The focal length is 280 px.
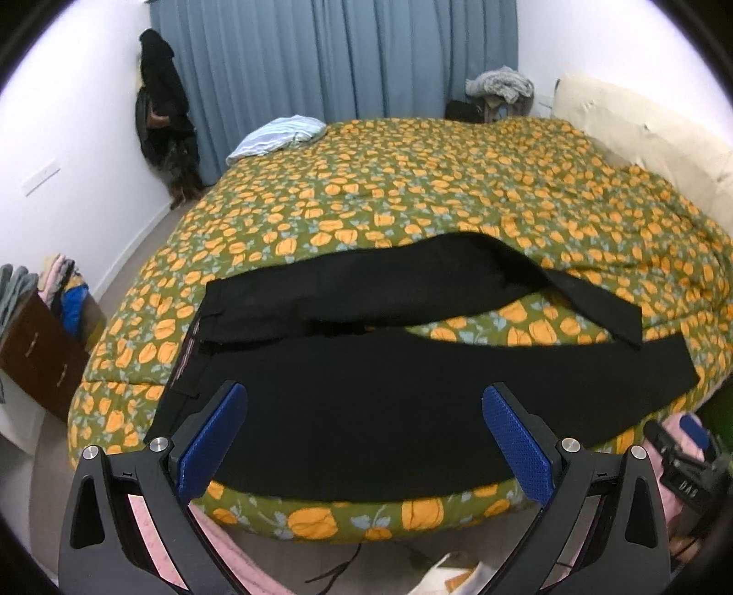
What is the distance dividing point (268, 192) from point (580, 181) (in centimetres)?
110.4

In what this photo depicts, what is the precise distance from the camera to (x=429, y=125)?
1.326m

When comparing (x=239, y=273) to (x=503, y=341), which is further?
(x=239, y=273)

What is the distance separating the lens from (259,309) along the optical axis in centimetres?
42.3

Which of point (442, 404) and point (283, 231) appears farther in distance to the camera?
point (283, 231)

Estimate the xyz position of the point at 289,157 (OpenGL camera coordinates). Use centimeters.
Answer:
(-31.4, 63.0, -107.5)

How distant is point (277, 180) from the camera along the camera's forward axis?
2.914 ft

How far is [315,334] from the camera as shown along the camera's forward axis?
1.267ft

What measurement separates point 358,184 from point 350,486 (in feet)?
2.496

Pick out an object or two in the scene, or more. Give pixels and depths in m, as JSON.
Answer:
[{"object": "hanging dark coat", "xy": [164, 110], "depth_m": 1.389}]

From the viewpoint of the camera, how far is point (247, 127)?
2.016 metres

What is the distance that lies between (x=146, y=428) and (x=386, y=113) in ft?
8.272

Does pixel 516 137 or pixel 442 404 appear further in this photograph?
pixel 516 137

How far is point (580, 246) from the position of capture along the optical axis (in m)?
0.513

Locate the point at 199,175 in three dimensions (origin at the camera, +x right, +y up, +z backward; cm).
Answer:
(-159.4, 124.8, -221.7)

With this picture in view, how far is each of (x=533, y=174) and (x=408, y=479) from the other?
103.8 centimetres

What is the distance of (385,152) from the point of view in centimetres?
100.0

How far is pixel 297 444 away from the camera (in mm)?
285
